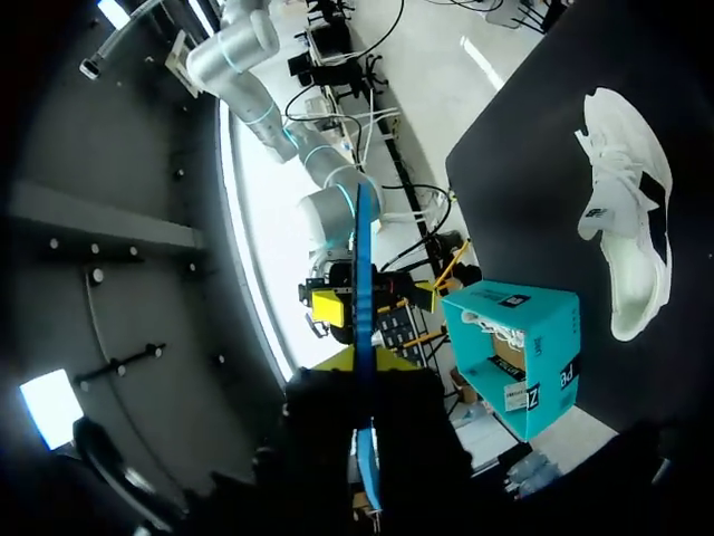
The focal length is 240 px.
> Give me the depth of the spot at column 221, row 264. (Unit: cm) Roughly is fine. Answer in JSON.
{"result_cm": 301}
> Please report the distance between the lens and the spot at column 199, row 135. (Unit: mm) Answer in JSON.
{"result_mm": 2985}
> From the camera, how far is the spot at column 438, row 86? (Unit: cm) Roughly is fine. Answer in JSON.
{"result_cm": 152}
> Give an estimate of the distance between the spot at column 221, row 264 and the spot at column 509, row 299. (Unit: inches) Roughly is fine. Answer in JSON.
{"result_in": 138}
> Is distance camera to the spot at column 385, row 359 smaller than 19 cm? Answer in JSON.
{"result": true}
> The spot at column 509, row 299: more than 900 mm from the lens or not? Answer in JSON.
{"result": false}
